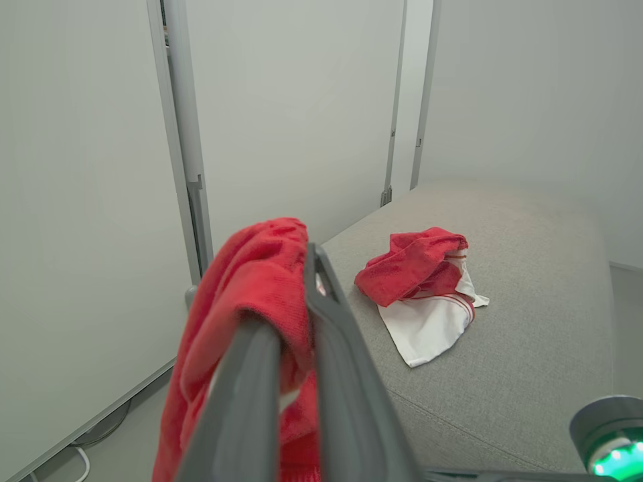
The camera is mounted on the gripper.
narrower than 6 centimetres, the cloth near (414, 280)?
no
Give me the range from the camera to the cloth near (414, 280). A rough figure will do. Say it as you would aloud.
forty-three centimetres
